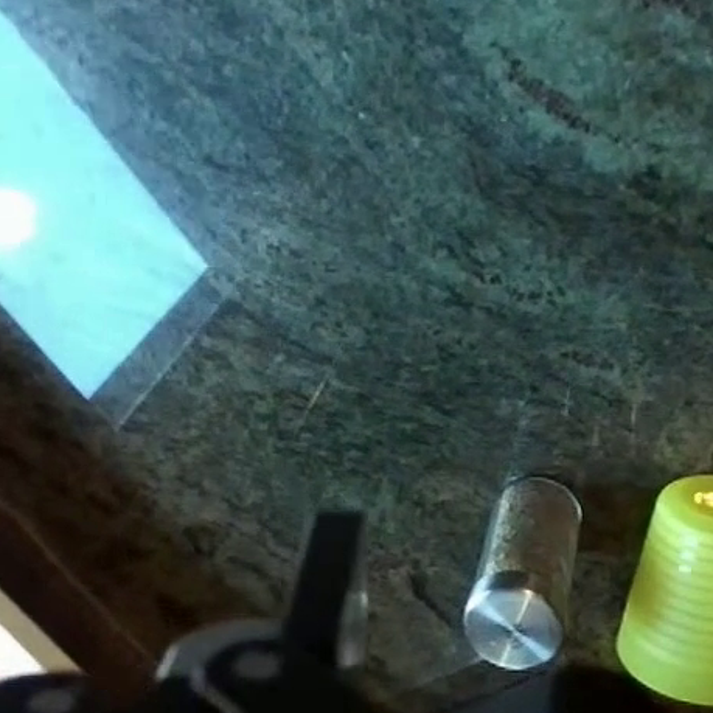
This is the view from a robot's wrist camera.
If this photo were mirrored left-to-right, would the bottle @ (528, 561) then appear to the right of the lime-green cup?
Yes

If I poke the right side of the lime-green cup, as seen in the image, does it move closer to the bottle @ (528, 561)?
Yes

